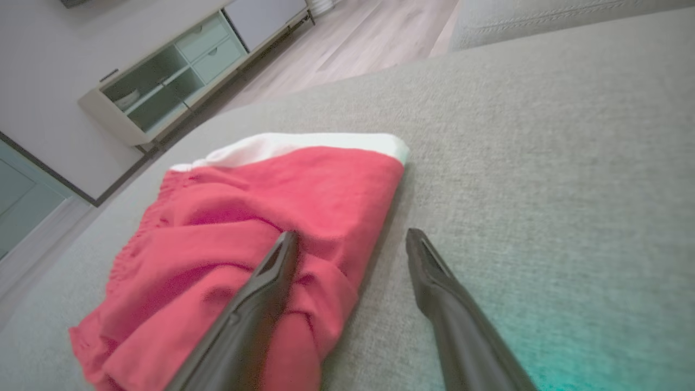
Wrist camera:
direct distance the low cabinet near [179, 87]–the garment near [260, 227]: 81.1 inches
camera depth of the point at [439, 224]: 4.5 inches
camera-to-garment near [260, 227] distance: 4.3 inches
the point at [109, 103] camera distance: 55.0 inches
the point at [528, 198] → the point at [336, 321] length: 3.4 inches
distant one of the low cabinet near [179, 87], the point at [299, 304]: the low cabinet near [179, 87]
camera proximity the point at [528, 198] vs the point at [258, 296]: the point at [258, 296]
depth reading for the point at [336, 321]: 3.6 inches
